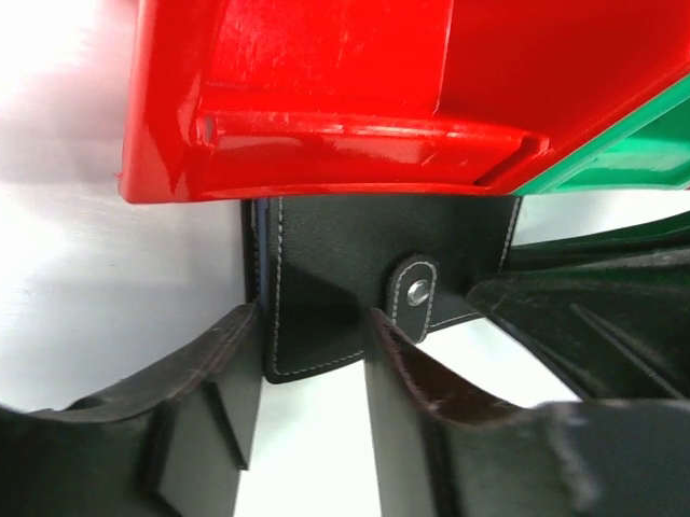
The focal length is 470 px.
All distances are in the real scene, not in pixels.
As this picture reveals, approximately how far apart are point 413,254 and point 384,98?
5.1 cm

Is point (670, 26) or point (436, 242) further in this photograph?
point (436, 242)

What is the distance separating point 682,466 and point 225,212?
0.124m

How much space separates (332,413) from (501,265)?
0.292 feet

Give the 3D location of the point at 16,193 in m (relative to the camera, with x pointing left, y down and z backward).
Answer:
(0.078, -0.016, -0.108)

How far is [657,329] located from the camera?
0.151 meters

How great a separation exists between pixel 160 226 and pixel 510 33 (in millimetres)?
116

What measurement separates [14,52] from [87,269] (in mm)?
53

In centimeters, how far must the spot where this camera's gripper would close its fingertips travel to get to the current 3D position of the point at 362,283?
1.9

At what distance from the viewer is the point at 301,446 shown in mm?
183

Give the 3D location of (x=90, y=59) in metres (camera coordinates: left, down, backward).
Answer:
(0.061, -0.047, -0.108)

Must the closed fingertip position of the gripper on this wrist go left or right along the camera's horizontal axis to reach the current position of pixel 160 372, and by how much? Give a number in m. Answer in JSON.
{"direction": "left", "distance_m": 0.025}

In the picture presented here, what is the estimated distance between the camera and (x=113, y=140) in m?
0.116

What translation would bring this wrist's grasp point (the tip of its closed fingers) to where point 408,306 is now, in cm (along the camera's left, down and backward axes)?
(-3.1, -0.2, -1.0)

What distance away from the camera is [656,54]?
0.110 metres

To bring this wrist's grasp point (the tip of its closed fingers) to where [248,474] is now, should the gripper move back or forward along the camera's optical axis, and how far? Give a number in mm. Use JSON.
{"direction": "forward", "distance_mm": 24}

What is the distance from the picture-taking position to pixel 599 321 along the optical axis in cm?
16.0

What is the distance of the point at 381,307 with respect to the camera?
0.505ft

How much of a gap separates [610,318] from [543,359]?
0.028 meters

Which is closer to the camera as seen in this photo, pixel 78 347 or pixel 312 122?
pixel 312 122

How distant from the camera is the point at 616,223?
26.0 cm

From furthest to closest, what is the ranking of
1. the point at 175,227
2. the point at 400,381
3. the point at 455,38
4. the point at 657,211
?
the point at 657,211, the point at 455,38, the point at 175,227, the point at 400,381

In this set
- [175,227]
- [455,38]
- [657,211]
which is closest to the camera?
[175,227]

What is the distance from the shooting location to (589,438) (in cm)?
3.2

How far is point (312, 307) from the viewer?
13.9 cm

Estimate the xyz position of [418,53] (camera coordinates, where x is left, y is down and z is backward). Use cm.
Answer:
(-2.4, -6.7, -15.4)
